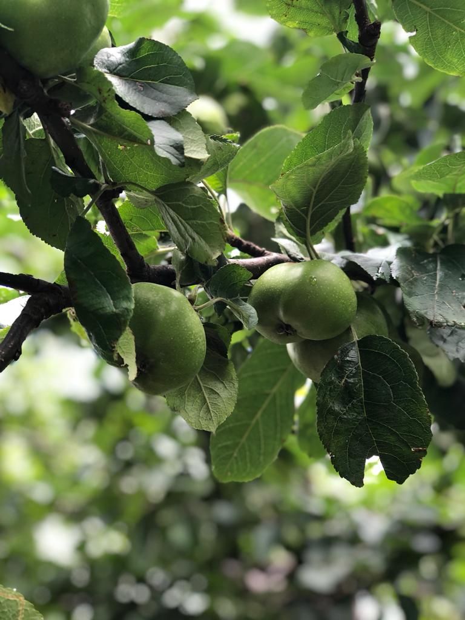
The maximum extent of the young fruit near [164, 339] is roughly 5.1 cm.
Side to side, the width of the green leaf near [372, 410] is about 5.8 cm.
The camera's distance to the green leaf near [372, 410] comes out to 55.8 cm.
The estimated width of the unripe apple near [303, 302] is 5.5 cm.
